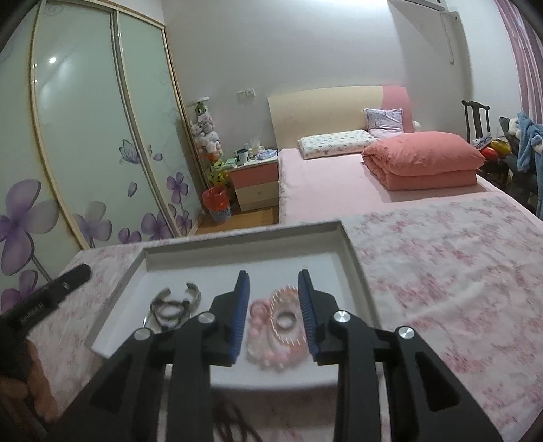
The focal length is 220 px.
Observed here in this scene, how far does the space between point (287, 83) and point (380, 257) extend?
2.09 metres

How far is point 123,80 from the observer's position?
102.7 centimetres

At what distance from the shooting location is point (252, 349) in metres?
0.18

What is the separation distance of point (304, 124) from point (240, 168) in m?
0.75

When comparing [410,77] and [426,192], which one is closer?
[426,192]

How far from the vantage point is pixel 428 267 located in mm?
213

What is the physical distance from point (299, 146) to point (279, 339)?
2.05m

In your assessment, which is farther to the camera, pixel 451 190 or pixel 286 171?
pixel 286 171

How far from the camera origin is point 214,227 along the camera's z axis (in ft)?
6.63

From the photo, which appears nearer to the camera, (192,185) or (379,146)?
(379,146)

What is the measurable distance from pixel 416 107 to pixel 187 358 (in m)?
2.71

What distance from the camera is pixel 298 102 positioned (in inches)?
72.66

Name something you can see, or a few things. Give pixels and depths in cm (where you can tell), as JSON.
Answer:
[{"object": "pink bed", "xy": [344, 184], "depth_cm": 119.4}, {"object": "small dark ring", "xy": [284, 320]}, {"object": "nightstand", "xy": [255, 181], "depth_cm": 198.3}, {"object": "dark beaded string", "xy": [236, 431]}, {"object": "pink bead bracelets", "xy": [270, 342]}, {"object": "tray", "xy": [355, 272], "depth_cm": 22.0}]

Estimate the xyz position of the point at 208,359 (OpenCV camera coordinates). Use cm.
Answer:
(-2.3, 5.0, 6.4)

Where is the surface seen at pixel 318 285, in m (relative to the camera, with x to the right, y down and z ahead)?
(0.055, 0.075, 0.238)

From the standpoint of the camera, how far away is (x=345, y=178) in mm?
1260

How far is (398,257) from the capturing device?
24.3cm

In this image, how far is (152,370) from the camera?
5.3cm
